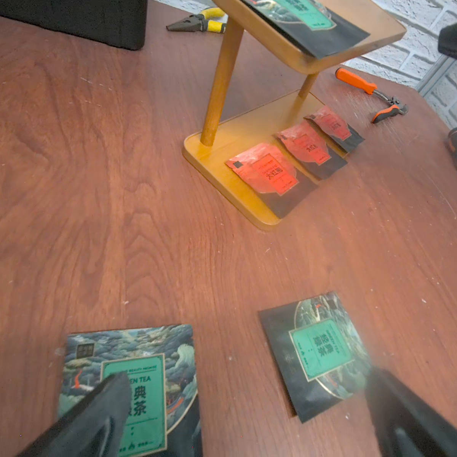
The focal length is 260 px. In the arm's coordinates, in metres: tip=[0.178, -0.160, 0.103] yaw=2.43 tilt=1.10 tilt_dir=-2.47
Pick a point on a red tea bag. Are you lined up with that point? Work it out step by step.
Red tea bag: at (302, 141)
Going straight down, the gripper lands at: (199, 399)
Error right in the image: about 0.109 m
Error up in the image: about 0.285 m
Image right, in the arm's axes = (cos(yaw), sin(yaw)) = (cos(2.43), sin(2.43)) = (-0.757, 0.653)
Image up, in the arm's axes = (-sin(yaw), cos(yaw)) = (-0.653, -0.757)
Move = error right * image right + error up * image up = 0.109 * (-0.757, 0.653) + 0.285 * (-0.653, -0.757) = (-0.269, -0.145) m
Target = tip + move = (0.178, -0.160) + (-0.269, -0.145) = (-0.091, -0.305) m
Length of the move = sqrt((-0.269)^2 + (-0.145)^2) = 0.306 m
Lined up (within 0.02 m)? 0.306 >= 0.02, so no
